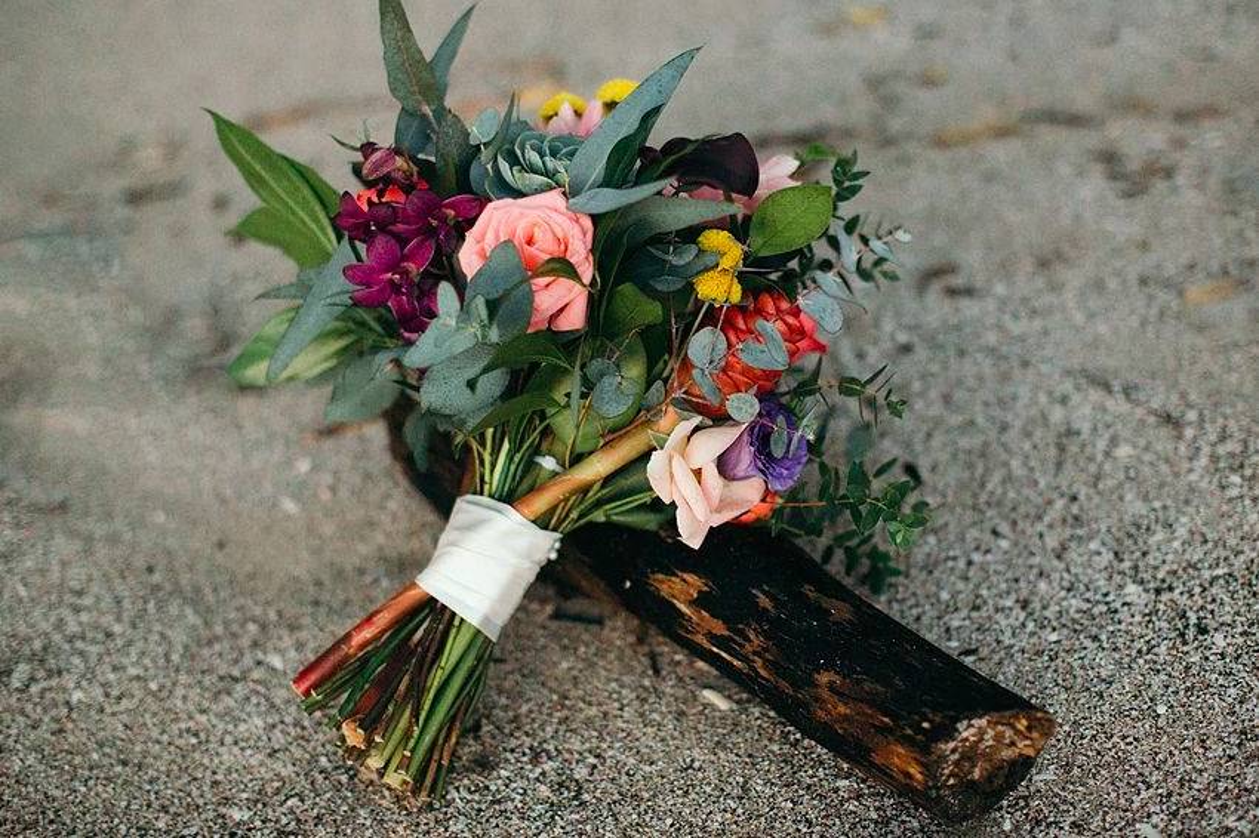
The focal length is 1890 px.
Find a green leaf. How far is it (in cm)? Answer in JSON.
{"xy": [277, 184], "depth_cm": 94.8}
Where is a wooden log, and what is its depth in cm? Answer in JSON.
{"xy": [809, 652], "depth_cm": 87.8}
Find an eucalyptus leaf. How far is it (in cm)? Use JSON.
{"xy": [625, 128], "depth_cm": 84.7}
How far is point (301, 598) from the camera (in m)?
1.04
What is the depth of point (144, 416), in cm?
118.4
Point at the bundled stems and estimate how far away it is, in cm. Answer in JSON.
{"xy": [433, 652], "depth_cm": 91.9}
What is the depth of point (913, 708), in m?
0.84
